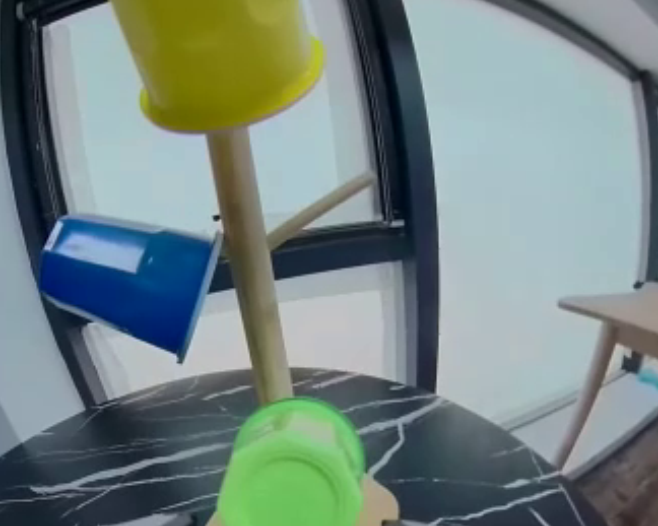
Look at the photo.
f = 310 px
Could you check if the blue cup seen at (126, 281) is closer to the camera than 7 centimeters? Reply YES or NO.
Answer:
NO
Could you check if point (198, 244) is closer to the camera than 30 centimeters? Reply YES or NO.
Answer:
YES
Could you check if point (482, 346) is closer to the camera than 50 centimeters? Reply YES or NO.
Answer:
NO
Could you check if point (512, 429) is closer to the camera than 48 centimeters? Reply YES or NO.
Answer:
NO
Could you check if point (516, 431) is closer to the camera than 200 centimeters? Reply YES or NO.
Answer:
YES
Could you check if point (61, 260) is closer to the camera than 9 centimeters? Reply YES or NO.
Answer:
NO
